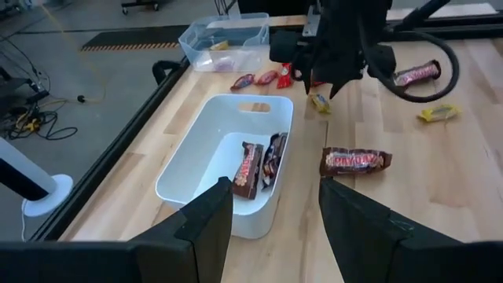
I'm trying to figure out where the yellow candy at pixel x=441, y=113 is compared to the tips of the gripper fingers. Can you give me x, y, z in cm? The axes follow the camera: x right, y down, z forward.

(28.6, -6.7, 28.8)

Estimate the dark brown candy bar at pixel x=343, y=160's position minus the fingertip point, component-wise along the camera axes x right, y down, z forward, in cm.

(11.3, 0.4, 24.1)

